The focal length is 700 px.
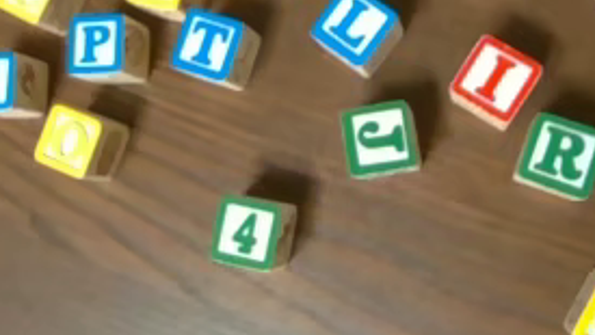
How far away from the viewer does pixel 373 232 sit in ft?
1.11

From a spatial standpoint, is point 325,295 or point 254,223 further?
point 325,295

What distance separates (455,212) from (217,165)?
120mm

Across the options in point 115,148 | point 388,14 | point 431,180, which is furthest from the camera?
point 115,148

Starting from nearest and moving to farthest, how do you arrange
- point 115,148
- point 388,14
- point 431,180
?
1. point 388,14
2. point 431,180
3. point 115,148

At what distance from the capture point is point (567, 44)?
1.050 feet

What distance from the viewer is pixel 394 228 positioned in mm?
335

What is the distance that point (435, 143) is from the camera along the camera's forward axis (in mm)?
333

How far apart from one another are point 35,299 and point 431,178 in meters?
0.22

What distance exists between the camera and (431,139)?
0.33 metres

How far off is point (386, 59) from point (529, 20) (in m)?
0.07

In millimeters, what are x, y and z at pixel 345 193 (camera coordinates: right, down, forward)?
(23, 12, 342)

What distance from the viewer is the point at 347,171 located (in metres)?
0.34

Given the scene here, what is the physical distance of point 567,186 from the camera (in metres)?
0.29

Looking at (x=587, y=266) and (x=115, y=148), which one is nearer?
(x=587, y=266)

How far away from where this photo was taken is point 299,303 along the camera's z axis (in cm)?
34.5

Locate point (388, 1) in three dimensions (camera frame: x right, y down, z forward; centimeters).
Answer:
(4.5, -8.3, 34.2)

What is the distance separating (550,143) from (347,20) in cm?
10.3

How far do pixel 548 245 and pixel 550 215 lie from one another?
1.4 cm

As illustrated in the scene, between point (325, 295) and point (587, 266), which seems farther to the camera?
point (325, 295)

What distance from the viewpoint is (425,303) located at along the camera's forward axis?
0.33 m

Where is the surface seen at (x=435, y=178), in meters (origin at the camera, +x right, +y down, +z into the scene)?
(0.066, 0.005, 0.332)

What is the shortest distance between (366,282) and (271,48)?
0.409 feet
